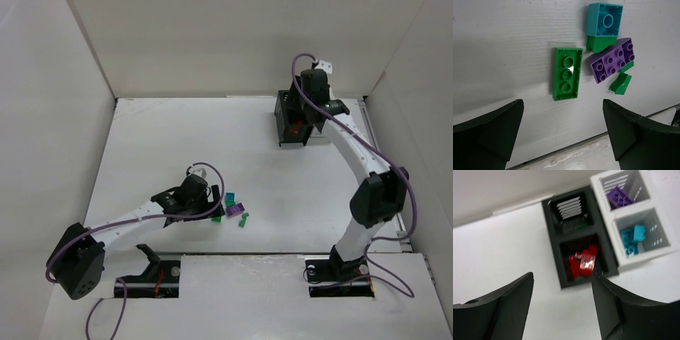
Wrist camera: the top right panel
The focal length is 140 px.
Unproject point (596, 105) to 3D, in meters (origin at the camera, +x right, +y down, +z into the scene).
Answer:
(0.047, 0.030, 0.223)

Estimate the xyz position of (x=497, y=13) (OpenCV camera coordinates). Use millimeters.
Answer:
(-62, -66, 122)

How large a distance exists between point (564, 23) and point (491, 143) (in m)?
0.130

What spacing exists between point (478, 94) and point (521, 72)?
4.9 centimetres

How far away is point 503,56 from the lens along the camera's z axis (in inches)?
5.46

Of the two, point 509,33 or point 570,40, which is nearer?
point 509,33

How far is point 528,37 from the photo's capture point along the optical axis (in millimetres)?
141

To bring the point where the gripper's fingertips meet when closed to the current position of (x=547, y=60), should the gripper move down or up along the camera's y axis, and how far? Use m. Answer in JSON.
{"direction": "up", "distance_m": 0.046}

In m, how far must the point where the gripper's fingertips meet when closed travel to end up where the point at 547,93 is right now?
0.035

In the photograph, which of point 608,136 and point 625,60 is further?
point 608,136

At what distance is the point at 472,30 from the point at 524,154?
174 millimetres

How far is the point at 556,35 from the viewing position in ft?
0.497

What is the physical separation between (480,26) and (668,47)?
0.276m

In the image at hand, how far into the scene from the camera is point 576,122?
22.0 centimetres

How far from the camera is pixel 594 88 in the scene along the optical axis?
0.205 m

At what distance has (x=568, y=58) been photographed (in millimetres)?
159

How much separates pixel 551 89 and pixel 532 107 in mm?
34

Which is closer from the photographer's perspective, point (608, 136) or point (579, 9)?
point (579, 9)

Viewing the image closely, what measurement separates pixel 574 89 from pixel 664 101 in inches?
9.77

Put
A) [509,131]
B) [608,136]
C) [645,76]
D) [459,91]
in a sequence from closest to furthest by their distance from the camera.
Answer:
[509,131] < [459,91] < [645,76] < [608,136]

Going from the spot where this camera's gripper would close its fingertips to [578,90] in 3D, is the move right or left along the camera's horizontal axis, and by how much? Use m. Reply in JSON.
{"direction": "right", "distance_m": 0.022}

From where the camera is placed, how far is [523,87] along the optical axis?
161 mm

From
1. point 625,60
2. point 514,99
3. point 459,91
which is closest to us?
point 459,91

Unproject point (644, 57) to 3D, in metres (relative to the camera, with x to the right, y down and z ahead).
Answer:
(0.124, -0.048, 0.222)

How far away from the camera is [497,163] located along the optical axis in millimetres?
96

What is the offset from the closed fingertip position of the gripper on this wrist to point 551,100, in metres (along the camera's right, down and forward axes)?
(-0.015, 0.001, 0.034)

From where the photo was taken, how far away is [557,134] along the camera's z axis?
0.215 meters
